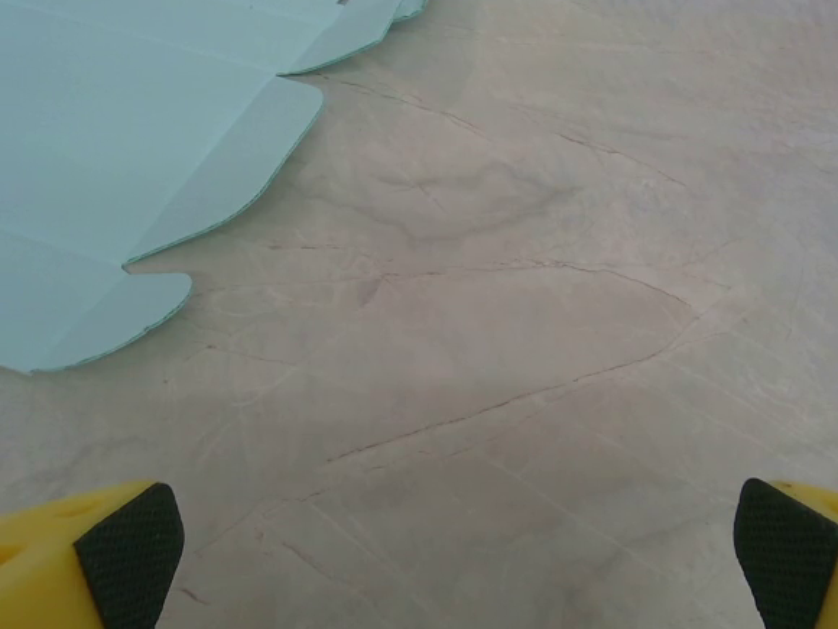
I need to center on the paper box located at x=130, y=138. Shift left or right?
Left.

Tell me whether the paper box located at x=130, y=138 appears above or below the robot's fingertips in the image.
Above.

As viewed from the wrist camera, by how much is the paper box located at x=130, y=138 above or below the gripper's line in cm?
3.5 centimetres up.

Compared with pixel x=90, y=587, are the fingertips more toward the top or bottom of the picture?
Top.

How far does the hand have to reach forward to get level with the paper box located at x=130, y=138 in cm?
About 13.9 centimetres.

